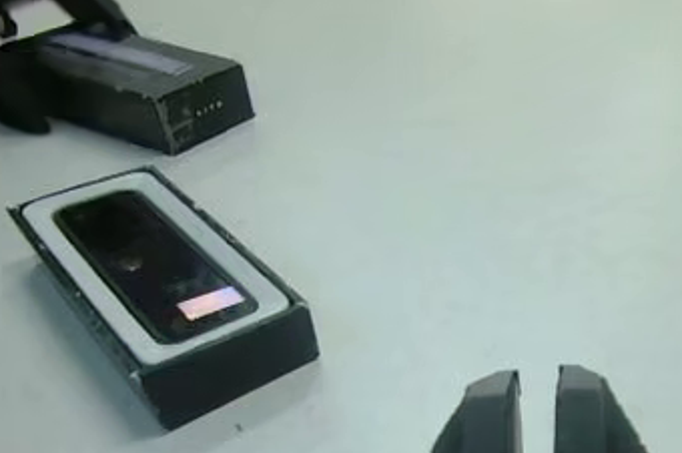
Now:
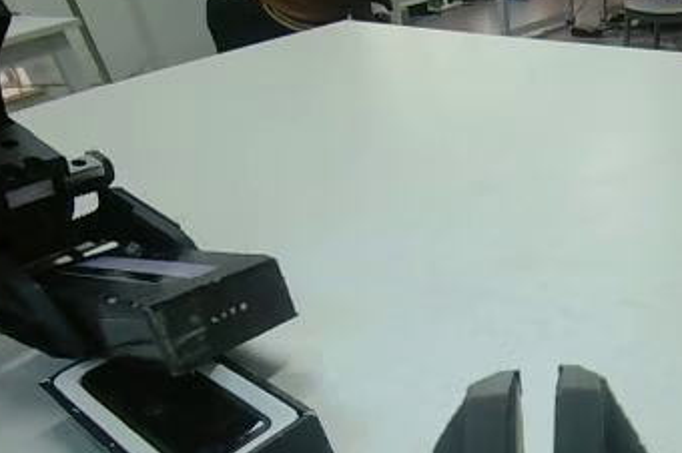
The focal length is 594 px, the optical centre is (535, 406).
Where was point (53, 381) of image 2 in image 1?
[22, 210]
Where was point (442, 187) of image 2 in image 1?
[480, 90]
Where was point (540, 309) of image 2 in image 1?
[565, 244]
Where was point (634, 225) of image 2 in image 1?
[679, 175]
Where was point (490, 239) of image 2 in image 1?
[523, 157]
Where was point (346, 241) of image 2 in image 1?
[367, 126]
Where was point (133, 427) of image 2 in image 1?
[103, 280]
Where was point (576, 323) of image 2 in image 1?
[601, 267]
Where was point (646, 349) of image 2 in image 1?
[671, 309]
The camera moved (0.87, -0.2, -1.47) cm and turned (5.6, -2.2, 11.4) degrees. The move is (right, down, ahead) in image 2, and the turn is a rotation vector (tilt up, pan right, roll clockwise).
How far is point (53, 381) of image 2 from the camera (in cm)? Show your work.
Match in image 1: (22, 210)
Lens distortion: too large to triangulate
Depth by eye ≈ 21.9 cm
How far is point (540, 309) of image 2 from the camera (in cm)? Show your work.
Match in image 1: (565, 244)
Lens distortion: small
Corrected for the turn = (565, 244) rotated by (-5.6, 2.2, -11.4) degrees = (561, 299)
Shift in x = 561 - 540 = 21 px
Pixels from centre = 561 - 535 = 26 px
Depth = (focal length · move right - pixels from centre · move ahead) / shift = (594 · 0.87 - 26 · (-1.47)) / 21 = (516.78 - (-38.22)) / 21 = 555 / 21 = 26.4 cm
